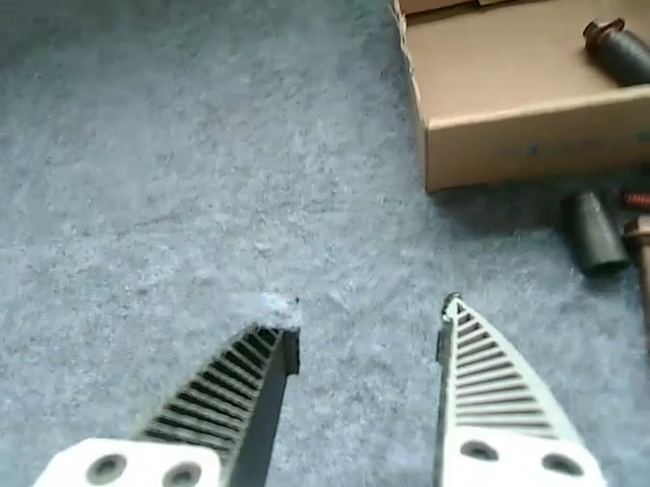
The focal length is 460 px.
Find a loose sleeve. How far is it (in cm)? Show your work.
Location: (594, 233)
Opposite edges: (571, 193), (610, 272)
Size in pixels = √((610 - 571)² + (272 - 193)²) = 88 px
Physical size ≈ 3.7 cm
Depth = focal length × physical size / size in pixels = 460 × 3.7 / 88 = 19.3 cm
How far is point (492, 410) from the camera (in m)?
0.086
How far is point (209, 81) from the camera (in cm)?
30.3
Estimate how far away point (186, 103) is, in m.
0.297
